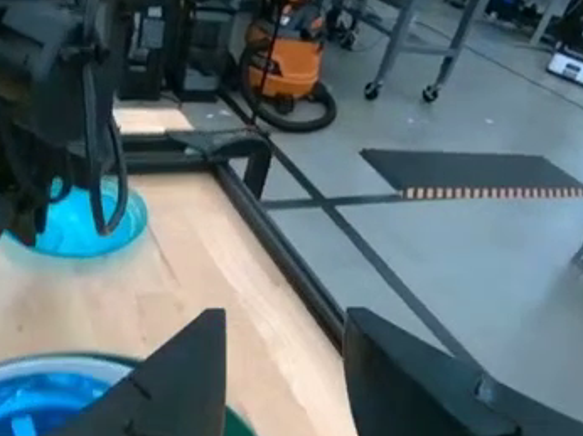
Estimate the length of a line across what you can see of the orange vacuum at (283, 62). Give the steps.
Physical span: about 50.0 cm
Edge pixels: (240, 68), (320, 58)
Span in pixels = sqrt((320 - 240)^2 + (68 - 58)^2) = 81 px
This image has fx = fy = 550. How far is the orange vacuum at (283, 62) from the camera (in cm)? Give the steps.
Distance = focal length * physical span / span in pixels = 550 * 50.0 / 81 = 339.5 cm
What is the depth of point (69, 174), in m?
0.435
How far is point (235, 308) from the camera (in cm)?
51.9
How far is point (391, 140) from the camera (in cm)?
336.5
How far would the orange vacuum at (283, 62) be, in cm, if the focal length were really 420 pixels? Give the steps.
Distance = focal length * physical span / span in pixels = 420 * 50.0 / 81 = 259.3 cm
